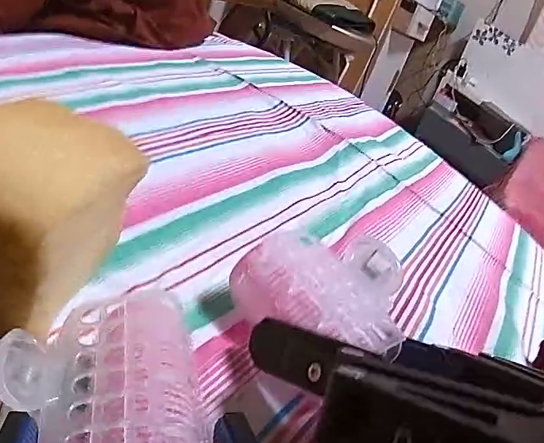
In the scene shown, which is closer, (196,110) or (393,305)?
(393,305)

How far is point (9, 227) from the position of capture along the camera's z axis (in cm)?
11.4

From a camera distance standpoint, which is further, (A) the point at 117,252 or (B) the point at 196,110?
(B) the point at 196,110

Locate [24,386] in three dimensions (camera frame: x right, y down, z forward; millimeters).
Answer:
(-61, 41, 106)

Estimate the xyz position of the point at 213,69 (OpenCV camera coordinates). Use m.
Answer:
(-0.052, -0.154, 0.480)

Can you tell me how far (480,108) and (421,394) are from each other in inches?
103.93

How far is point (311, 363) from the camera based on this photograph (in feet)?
0.479

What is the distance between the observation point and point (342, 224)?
0.307 meters

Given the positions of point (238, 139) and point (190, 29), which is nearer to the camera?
point (238, 139)

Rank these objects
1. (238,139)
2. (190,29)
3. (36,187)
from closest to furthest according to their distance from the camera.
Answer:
(36,187)
(238,139)
(190,29)

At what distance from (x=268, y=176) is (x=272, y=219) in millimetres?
50

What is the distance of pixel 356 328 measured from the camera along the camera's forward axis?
167mm

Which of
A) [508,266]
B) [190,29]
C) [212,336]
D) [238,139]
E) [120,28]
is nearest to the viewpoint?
[212,336]

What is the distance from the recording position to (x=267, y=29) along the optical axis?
1.679 metres

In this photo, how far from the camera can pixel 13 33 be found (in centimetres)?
40.5

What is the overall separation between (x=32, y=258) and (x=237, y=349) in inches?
3.60

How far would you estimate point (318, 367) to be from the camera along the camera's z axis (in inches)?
5.66

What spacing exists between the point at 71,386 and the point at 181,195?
0.531ft

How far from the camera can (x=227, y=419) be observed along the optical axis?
0.349ft

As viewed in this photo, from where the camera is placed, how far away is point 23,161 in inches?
5.16

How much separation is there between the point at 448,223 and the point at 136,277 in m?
0.292

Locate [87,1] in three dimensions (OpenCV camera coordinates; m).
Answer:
(-0.164, -0.224, 0.425)

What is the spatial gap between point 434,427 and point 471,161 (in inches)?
98.61
